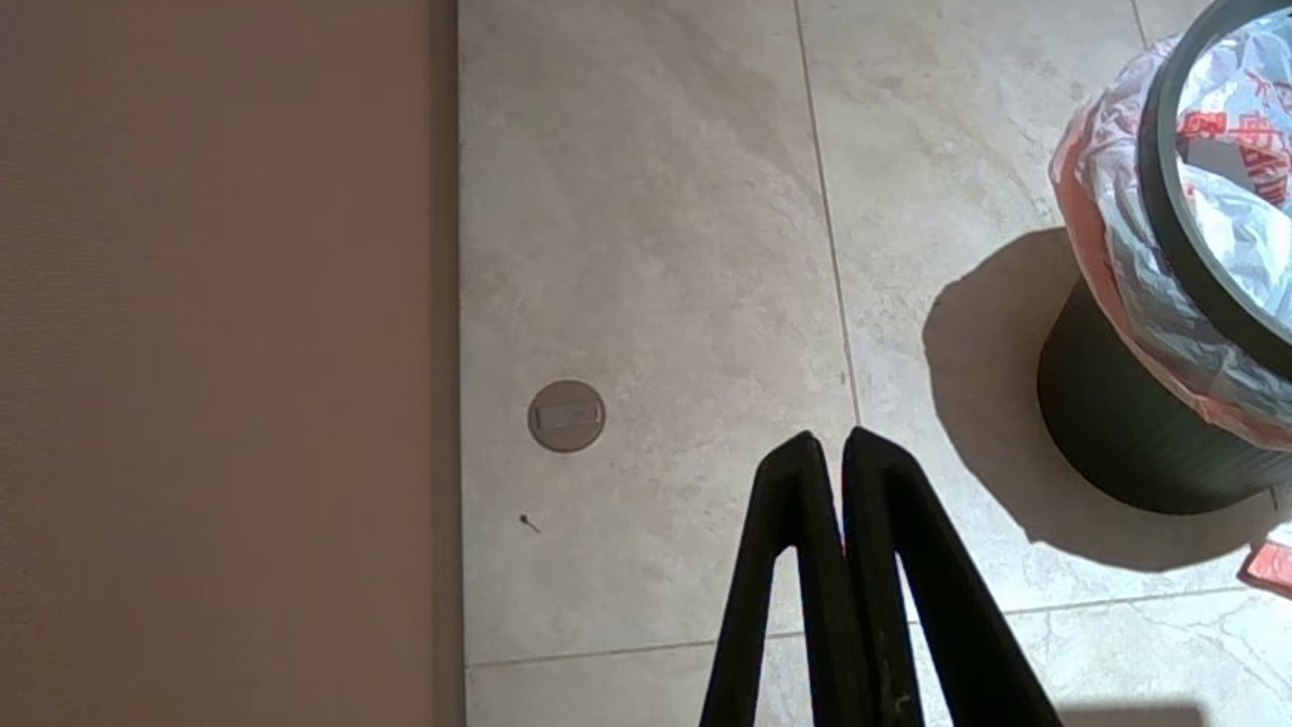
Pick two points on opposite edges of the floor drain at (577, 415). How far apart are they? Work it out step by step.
Actual size ≈ 5.8 cm
Endpoints: (528, 415), (604, 415)
Size in the image = 604 - 528 = 76 px
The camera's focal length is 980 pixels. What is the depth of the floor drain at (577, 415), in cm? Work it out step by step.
Depth = focal length · actual size / size in the image = 980 · 5.8 / 76 = 74.8 cm
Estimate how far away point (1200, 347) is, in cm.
48.1
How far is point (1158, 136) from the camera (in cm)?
48.2
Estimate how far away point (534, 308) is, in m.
0.777
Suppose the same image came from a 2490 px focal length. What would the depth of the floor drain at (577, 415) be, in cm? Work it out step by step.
Depth = focal length · actual size / size in the image = 2490 · 5.8 / 76 = 190.0 cm
